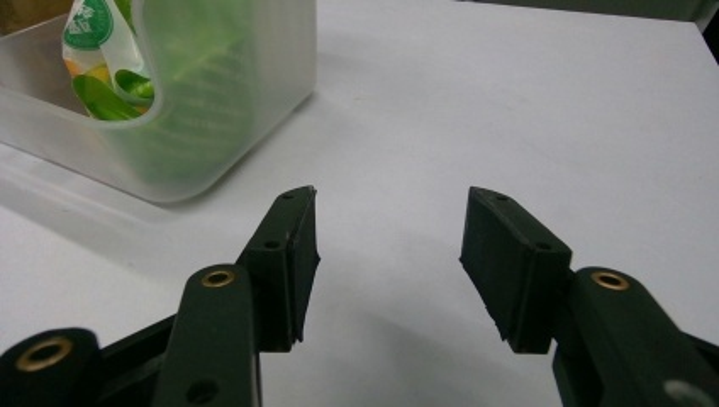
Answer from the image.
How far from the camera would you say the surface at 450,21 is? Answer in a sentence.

The surface at 450,21 lies at roughly 0.32 metres from the camera.

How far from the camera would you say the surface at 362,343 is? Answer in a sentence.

The surface at 362,343 lies at roughly 0.12 metres from the camera.

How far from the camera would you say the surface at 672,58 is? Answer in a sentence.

The surface at 672,58 lies at roughly 0.26 metres from the camera.

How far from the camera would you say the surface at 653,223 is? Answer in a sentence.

The surface at 653,223 lies at roughly 0.16 metres from the camera.

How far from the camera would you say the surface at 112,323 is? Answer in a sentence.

The surface at 112,323 lies at roughly 0.13 metres from the camera.

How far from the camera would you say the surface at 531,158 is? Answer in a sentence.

The surface at 531,158 lies at roughly 0.19 metres from the camera.

